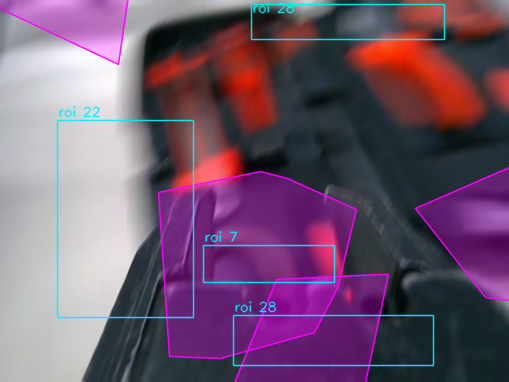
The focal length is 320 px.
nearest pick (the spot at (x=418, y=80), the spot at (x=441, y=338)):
The spot at (x=441, y=338).
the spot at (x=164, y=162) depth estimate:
18.5 cm.
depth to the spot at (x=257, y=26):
24.8 cm.
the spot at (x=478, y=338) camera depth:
5.0 cm.
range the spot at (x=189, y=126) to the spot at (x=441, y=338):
17.5 cm.
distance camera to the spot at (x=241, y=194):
17.5 cm.
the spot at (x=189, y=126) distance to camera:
19.8 cm.
